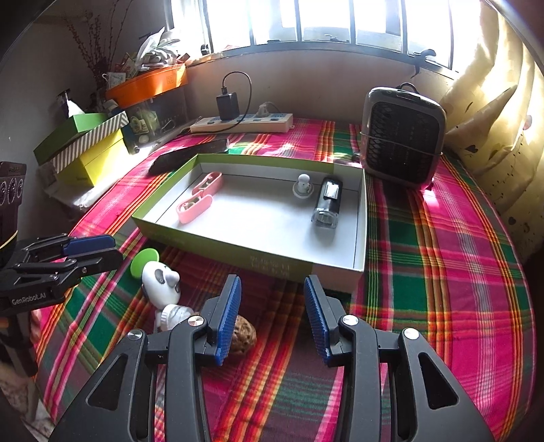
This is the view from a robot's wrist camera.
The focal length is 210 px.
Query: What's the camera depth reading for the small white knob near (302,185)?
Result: Estimated at 23.4 cm.
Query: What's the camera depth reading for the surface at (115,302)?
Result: Estimated at 16.8 cm.
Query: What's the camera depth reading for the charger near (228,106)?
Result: Estimated at 43.2 cm.
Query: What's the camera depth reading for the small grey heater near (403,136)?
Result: Estimated at 20.6 cm.
